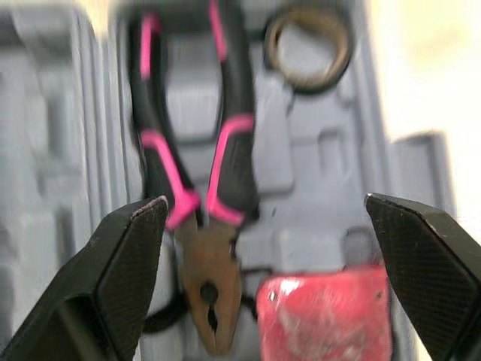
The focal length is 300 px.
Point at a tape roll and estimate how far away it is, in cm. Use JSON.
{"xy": [321, 22], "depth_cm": 14.3}
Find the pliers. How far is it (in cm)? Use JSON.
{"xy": [209, 271], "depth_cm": 12.7}
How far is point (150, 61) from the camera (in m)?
0.134
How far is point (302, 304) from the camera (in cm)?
12.4
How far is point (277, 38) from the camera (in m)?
0.143
